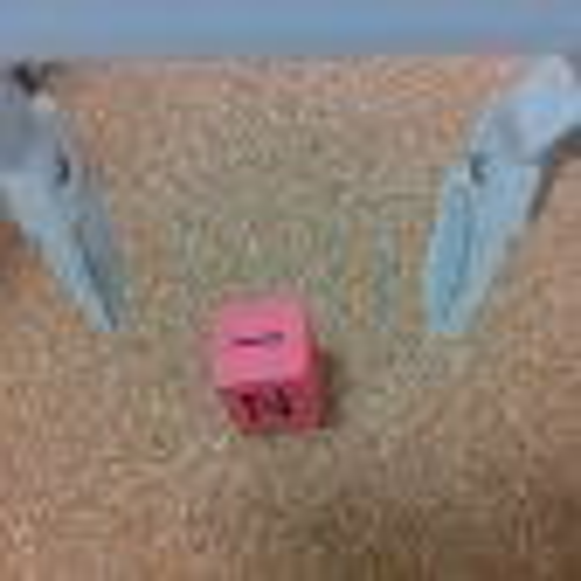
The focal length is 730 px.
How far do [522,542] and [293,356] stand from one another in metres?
0.096

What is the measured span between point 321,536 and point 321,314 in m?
0.092

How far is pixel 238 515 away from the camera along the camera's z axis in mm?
261

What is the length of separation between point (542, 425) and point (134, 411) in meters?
0.156

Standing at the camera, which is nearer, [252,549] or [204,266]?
[252,549]

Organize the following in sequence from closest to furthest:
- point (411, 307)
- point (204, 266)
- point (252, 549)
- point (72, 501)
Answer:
point (252, 549)
point (72, 501)
point (411, 307)
point (204, 266)

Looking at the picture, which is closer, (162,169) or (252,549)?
(252,549)

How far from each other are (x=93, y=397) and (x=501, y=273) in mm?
176

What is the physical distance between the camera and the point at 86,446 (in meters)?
0.289

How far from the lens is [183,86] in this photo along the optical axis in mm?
417

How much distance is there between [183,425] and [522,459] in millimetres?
127

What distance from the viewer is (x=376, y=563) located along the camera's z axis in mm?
242

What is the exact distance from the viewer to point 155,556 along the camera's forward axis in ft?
0.846

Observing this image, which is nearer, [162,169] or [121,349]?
[121,349]

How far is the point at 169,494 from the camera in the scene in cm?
27.1

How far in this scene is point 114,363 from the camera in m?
0.310

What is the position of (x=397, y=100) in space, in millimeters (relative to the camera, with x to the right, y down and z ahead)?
(52, -99, 377)

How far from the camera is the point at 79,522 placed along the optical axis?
0.271 m

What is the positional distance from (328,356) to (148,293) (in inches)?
3.59

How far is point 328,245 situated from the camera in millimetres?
327

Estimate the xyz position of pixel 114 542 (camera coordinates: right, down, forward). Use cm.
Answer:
(-6.6, 9.1, 26.4)

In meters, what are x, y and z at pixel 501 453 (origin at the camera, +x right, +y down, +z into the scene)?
(0.071, 0.057, 0.257)

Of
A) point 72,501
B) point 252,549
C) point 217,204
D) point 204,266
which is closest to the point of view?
point 252,549
